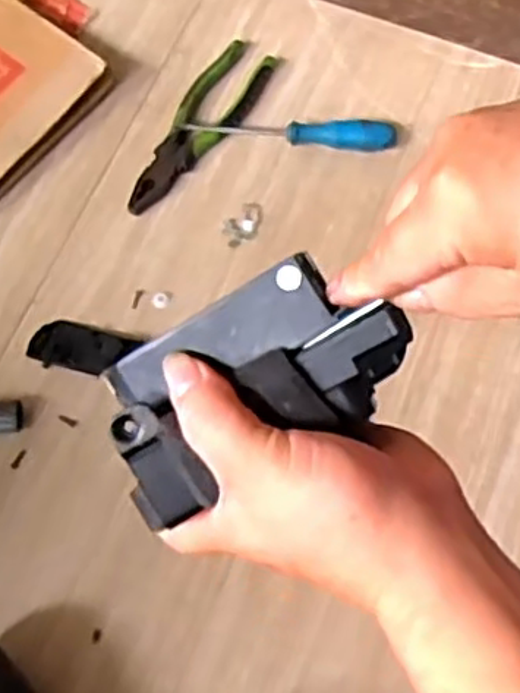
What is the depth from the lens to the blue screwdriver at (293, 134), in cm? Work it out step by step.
Edges: (185, 130), (400, 130)
True size across the line of sight ≈ 20.3 cm
Size in pixels = 400 − 185 = 215 px
Focal length ≈ 870 px
Distance = focal length × true size / size in pixels = 870 × 20.3 / 215 = 82.1 cm
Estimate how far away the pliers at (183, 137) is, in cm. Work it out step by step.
Edges: (248, 43), (131, 213)
True size across the line of sight ≈ 19.3 cm
Size in pixels = √((248 − 131)² + (213 − 43)²) = 206 px
Distance = focal length × true size / size in pixels = 870 × 19.3 / 206 = 81.5 cm
